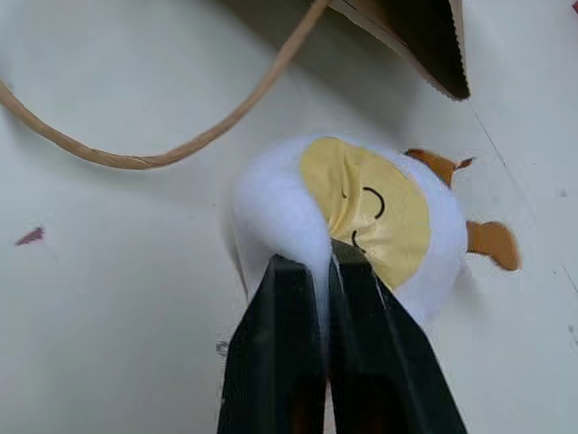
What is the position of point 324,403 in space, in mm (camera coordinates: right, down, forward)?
(6, 30, 65)

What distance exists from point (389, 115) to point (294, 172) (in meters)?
0.111

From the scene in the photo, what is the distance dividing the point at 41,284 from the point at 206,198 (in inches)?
2.09

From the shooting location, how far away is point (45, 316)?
9.9cm

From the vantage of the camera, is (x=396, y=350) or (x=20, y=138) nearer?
(x=396, y=350)

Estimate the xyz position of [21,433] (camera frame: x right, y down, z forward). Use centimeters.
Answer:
(-6.3, 5.1, 9.0)

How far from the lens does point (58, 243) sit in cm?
10.5

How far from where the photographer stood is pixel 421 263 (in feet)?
0.393

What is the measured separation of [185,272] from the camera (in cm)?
11.9

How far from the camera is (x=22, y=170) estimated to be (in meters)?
0.106

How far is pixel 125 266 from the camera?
0.111 meters

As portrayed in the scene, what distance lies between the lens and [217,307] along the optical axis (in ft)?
0.394

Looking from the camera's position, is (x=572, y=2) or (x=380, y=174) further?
(x=572, y=2)

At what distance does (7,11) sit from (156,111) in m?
0.054

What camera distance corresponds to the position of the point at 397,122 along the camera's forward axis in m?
0.199

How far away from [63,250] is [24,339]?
2.4 cm

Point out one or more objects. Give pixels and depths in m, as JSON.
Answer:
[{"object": "white egg-shaped plush", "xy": [359, 219], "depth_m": 0.106}]
